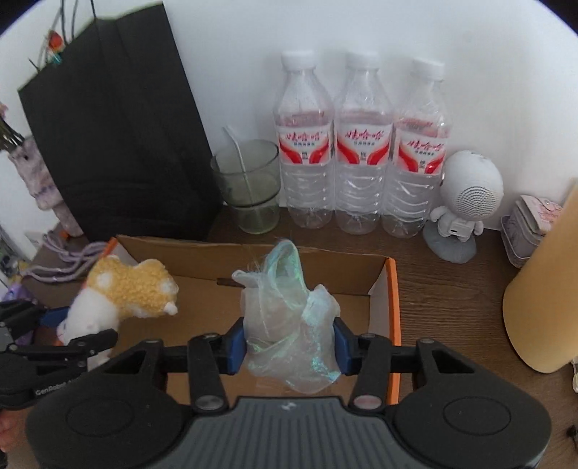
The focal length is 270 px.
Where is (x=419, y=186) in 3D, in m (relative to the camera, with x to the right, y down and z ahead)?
(0.144, -0.082, 0.268)

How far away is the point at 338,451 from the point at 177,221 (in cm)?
31.7

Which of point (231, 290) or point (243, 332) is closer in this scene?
point (243, 332)

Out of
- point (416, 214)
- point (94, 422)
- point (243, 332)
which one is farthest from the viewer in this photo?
point (416, 214)

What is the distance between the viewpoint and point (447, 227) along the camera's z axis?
301 mm

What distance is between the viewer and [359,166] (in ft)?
0.880

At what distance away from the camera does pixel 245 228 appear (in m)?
0.369

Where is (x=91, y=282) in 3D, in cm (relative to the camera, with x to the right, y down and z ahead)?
(-19.8, 2.2, 21.4)

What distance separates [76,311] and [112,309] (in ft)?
0.127

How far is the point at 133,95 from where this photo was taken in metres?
0.191

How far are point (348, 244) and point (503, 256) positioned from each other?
0.237 metres

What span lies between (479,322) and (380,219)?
0.184 meters

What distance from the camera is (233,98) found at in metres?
0.284

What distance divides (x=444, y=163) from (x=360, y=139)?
0.112 m

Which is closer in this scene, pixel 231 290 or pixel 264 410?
pixel 264 410

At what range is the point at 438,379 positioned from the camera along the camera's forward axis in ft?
0.197

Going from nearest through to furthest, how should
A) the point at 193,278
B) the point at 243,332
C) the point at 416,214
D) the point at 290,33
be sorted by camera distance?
the point at 243,332
the point at 290,33
the point at 416,214
the point at 193,278

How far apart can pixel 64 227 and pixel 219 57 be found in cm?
45.6

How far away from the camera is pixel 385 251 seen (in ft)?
1.082

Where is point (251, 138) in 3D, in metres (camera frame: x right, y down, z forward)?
(-0.051, -0.161, 0.328)

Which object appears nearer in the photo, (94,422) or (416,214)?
(94,422)

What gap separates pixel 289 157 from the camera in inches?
10.95

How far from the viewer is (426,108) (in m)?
0.211
